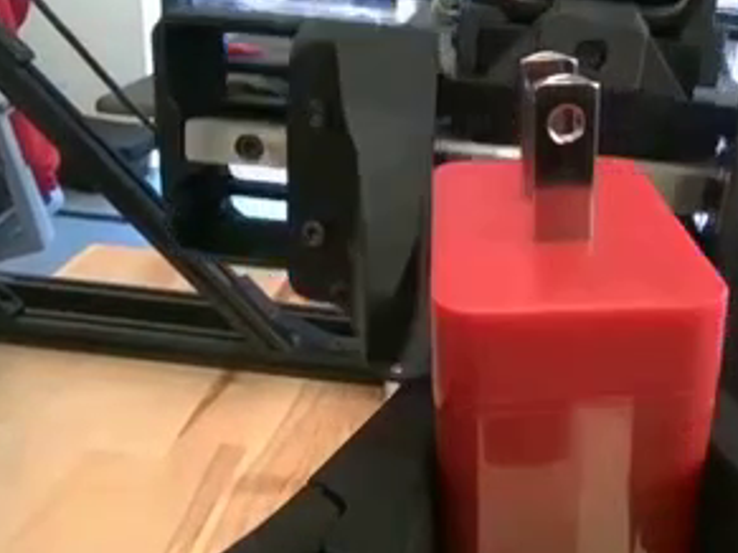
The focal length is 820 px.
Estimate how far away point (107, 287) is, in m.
0.618
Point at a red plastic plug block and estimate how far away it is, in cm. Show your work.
Location: (576, 320)
Endpoints: (437, 443), (706, 438)
Span in pixels = sqrt((706 - 437)^2 + (443 - 438)^2) = 269 px
Real span ≈ 2.5 cm
Distance = focal length * real span / span in pixels = 820 * 2.5 / 269 = 7.6 cm
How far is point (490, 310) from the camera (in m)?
0.070
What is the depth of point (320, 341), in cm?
56.7
